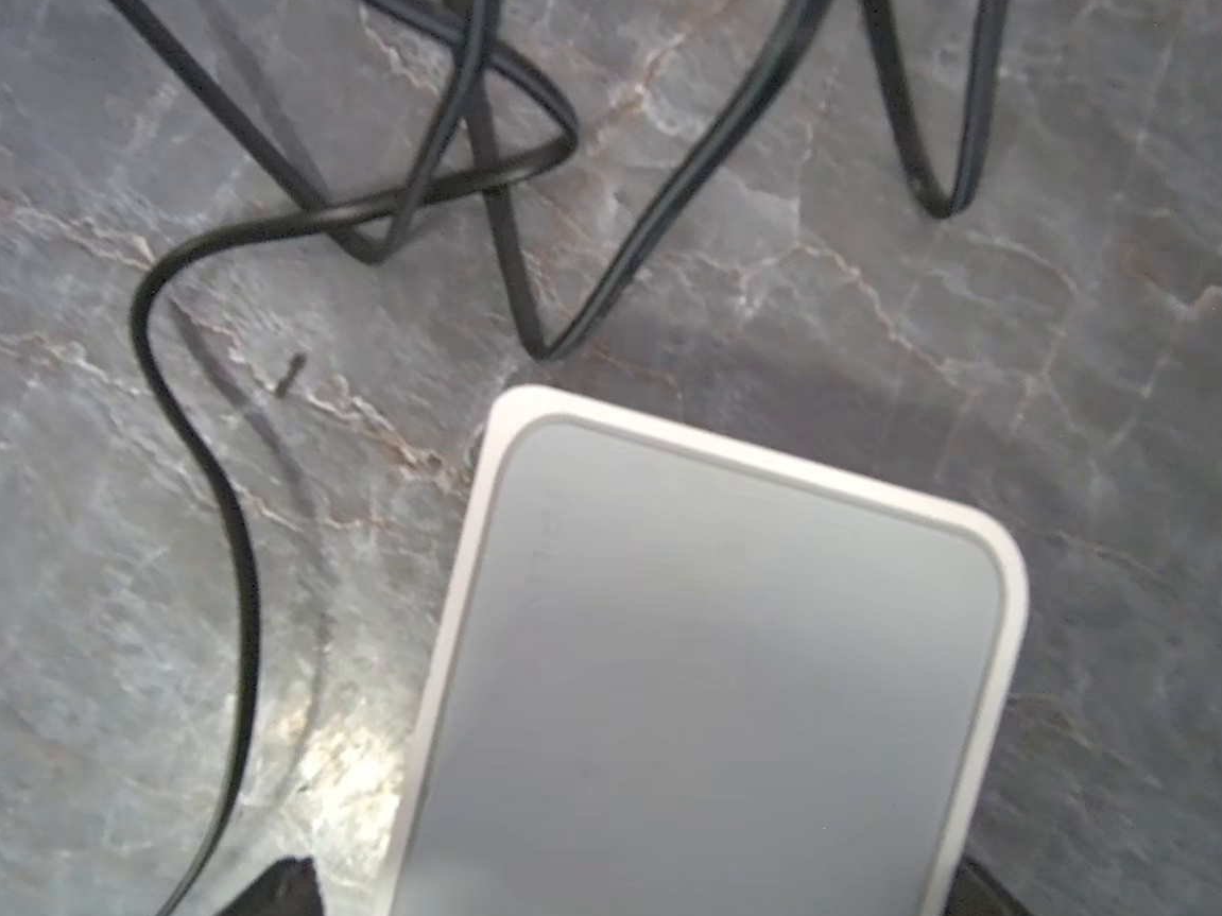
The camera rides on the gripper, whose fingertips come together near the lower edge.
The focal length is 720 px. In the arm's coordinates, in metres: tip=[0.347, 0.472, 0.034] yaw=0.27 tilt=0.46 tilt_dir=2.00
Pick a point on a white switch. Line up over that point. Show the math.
White switch: pixel (694, 759)
Where the gripper would land: (612, 898)
Offset right in the picture ≈ 0.011 m
Offset up in the picture ≈ 0.019 m
Picture right, in the arm's axes = (cos(yaw), sin(yaw)) = (cos(0.27), sin(0.27)) = (0.964, 0.267)
Picture up, in the arm's axes = (-sin(yaw), cos(yaw)) = (-0.267, 0.964)
Move = offset right × picture right + offset up × picture up = 0.011 × (0.964, 0.267) + 0.019 × (-0.267, 0.964) = (0.006, 0.021) m
New position = tip + move = (0.347, 0.472) + (0.006, 0.021) = (0.353, 0.493) m
Length of the move = √(0.006² + 0.021²) = 0.022 m
Lined up already (within 0.02 m)? 0.022 ≥ 0.02, so no
